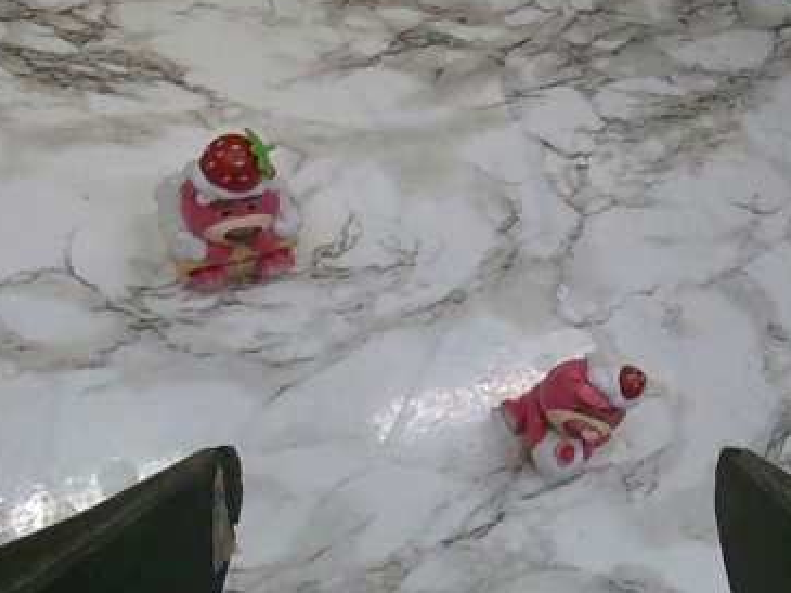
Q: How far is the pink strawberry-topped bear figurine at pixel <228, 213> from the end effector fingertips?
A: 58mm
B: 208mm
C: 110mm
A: B
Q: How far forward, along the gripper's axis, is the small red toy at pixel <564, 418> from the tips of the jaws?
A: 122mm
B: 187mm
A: A
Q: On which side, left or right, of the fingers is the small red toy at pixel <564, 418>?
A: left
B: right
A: B
